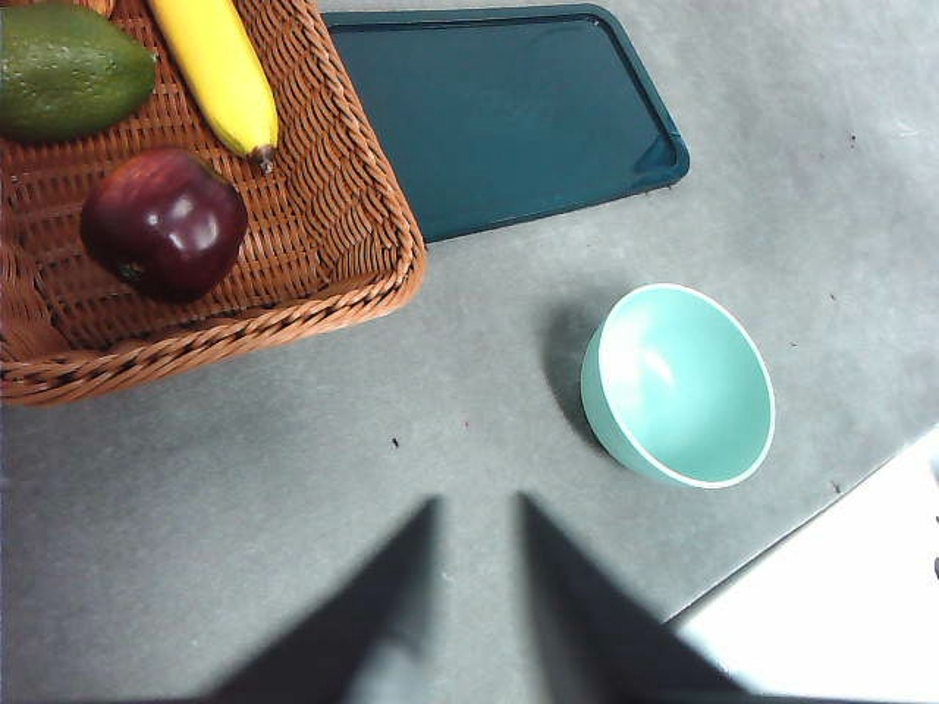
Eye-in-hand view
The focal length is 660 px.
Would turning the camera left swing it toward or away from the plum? Toward.
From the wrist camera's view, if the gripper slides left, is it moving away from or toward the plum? Toward.
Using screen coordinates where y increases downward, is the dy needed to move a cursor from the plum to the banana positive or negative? Negative.
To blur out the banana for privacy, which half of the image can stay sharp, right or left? Right.
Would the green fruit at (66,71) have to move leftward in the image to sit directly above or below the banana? No.
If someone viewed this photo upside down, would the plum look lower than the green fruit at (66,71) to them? No.
